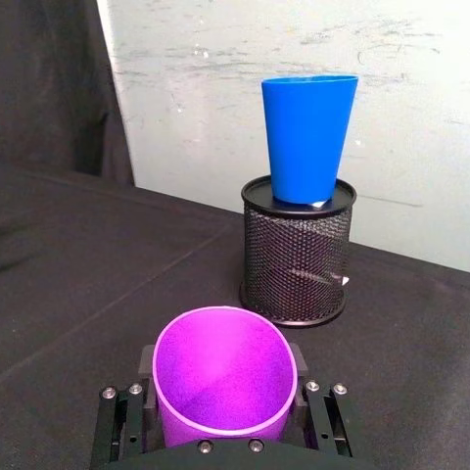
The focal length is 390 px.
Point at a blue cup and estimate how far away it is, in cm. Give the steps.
Position in the image: (306, 108)
Edge pixels: (268, 142), (344, 137)
Span in pixels = √((344 - 268)² + (142 - 137)²) = 76 px
Actual span ≈ 5.0 cm
Distance = focal length · actual span / span in pixels = 390 · 5.0 / 76 = 25.7 cm
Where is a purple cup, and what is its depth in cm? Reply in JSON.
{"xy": [224, 367], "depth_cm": 16.9}
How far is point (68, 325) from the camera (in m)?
0.319
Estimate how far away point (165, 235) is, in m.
0.464
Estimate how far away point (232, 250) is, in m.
0.421
